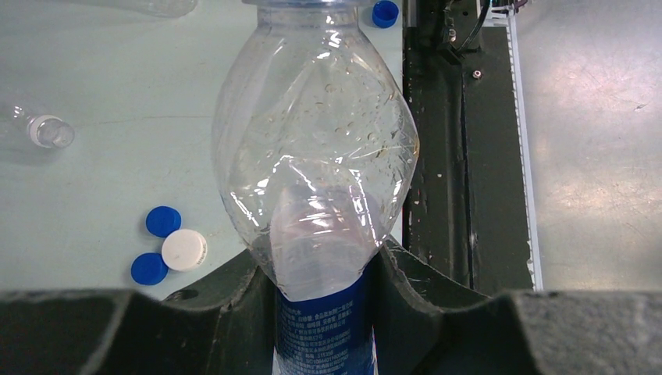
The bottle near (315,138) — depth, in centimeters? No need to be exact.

9

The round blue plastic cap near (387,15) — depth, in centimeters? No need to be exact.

40

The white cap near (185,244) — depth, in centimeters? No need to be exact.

32

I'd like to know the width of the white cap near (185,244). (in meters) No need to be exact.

0.04

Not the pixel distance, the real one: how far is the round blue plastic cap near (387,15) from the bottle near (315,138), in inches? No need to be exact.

15

